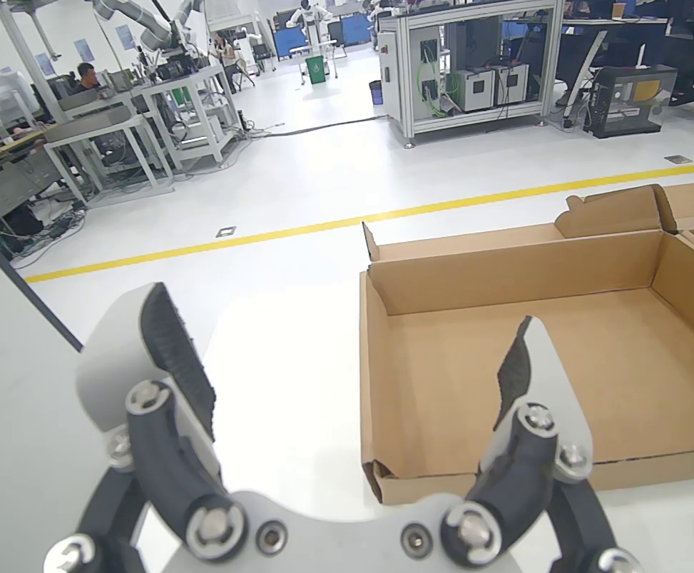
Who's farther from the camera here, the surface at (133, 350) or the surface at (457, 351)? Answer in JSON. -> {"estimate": "surface at (457, 351)"}
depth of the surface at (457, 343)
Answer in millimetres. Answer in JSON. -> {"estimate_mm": 349}
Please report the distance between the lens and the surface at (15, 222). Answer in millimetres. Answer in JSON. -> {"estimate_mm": 2988}
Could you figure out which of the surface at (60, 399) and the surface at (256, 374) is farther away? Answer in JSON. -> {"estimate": "surface at (60, 399)"}
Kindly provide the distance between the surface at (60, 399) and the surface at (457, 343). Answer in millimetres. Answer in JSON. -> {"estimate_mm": 546}
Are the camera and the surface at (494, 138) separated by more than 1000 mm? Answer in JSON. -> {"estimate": true}
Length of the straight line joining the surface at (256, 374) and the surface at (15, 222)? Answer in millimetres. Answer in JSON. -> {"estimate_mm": 4032}
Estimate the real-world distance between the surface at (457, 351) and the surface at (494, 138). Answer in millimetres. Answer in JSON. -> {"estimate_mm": 3029}
